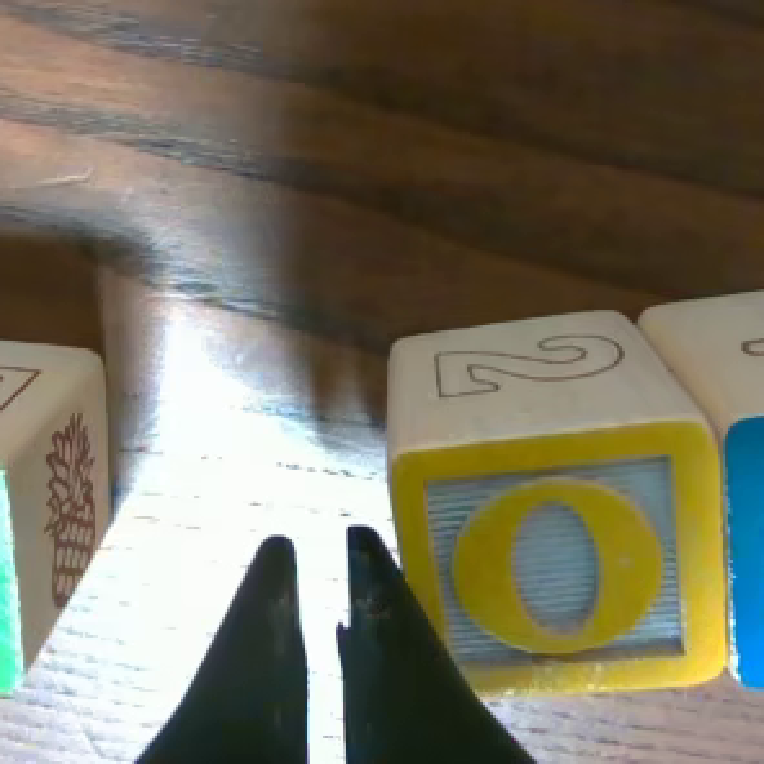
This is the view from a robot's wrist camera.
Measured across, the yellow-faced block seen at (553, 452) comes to 29mm.
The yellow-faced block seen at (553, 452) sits 76mm from the camera.
